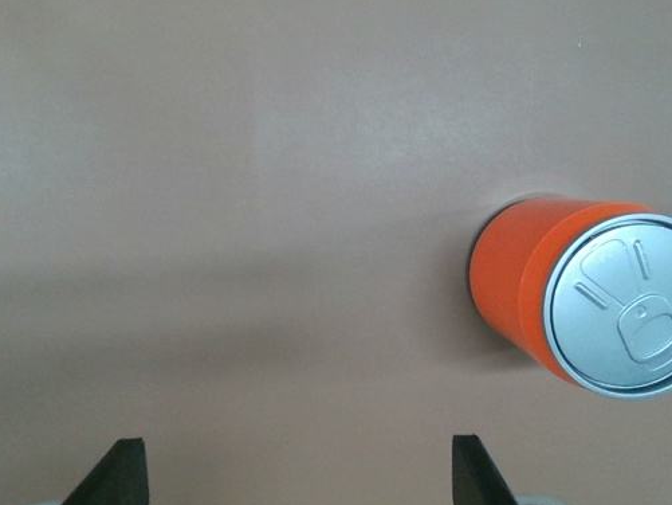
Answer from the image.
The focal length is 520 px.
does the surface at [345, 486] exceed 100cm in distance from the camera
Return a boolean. False
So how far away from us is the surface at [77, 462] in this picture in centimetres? 67.1cm
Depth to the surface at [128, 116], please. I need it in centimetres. 61.7cm
